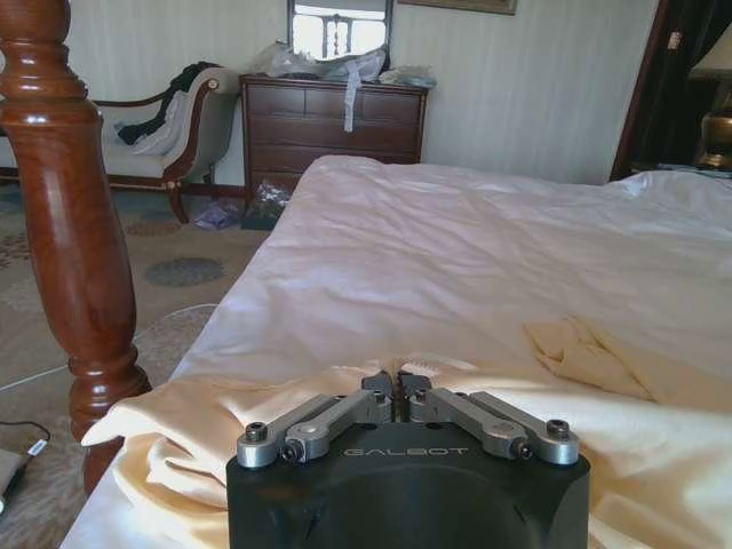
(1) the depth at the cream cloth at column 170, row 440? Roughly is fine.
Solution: ~0.29 metres
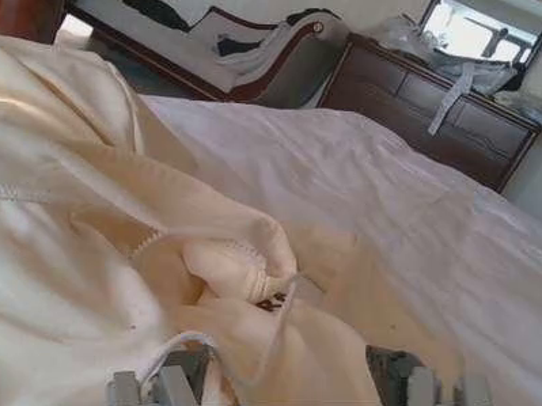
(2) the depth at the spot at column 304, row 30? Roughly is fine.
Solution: ~2.96 metres
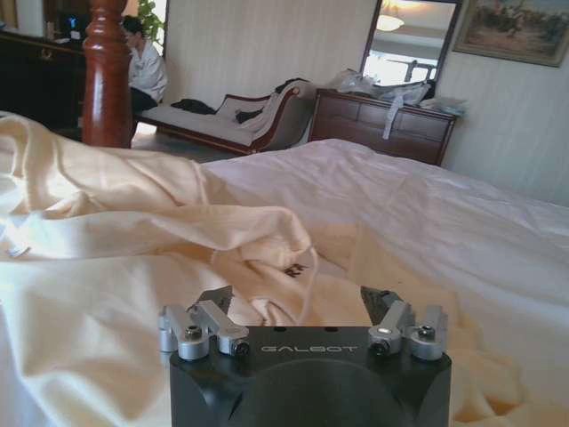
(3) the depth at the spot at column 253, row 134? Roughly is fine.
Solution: ~3.15 metres
